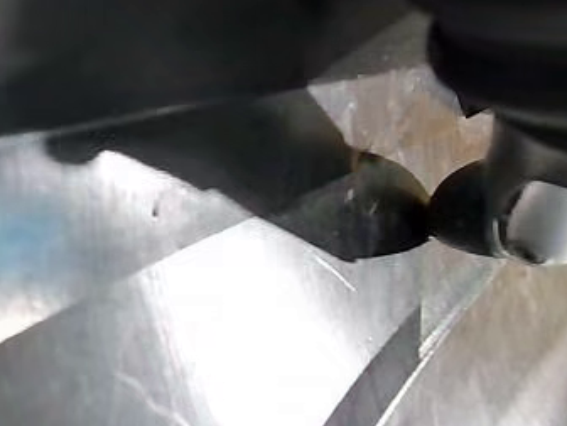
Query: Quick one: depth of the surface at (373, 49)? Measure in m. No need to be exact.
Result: 0.12 meters
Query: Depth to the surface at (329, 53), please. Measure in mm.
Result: 117 millimeters
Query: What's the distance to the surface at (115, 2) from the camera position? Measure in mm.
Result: 79 millimeters
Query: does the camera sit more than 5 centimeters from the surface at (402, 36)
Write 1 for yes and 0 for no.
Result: 1
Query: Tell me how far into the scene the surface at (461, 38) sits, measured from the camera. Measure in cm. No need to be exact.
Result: 9 centimeters
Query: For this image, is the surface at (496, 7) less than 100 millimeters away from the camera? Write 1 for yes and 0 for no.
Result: 1
